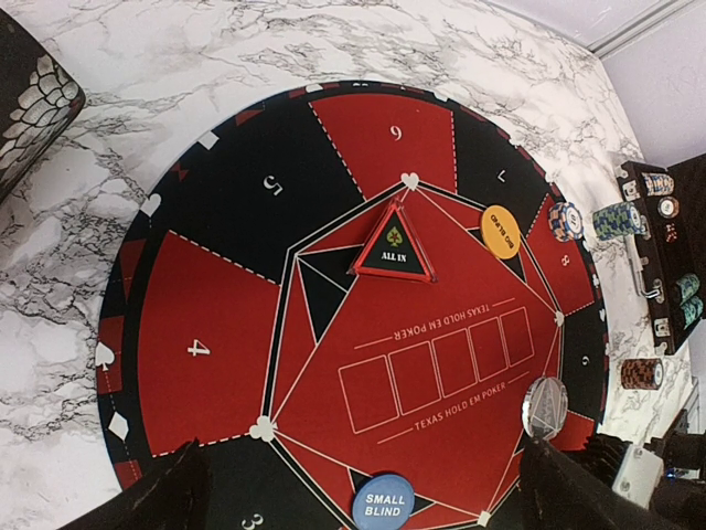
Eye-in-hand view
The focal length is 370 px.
where's the round blue disc from the tool tip, lateral vertical and depth
Report lengths in inches.
Right 0.6 inches, then down 5.9 inches, then forward 3.0 inches

From the wrist camera, does the small red-edged triangular marker show up left or right of the gripper?
Right

how far is the small red-edged triangular marker in front of gripper along the direction its pointing
Report lengths in inches.
7.1 inches

